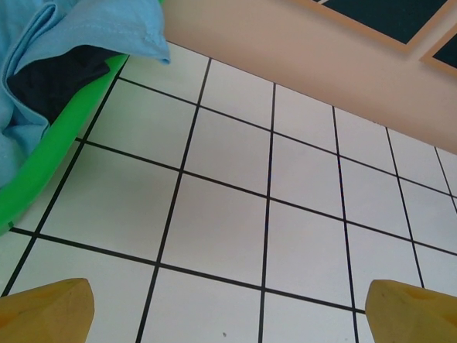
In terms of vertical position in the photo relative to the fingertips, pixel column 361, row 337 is further down.
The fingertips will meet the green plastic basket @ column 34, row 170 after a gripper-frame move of 0.109 meters to the left, 0.003 meters up and 0.086 meters forward.
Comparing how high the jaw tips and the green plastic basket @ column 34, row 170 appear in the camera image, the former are lower.
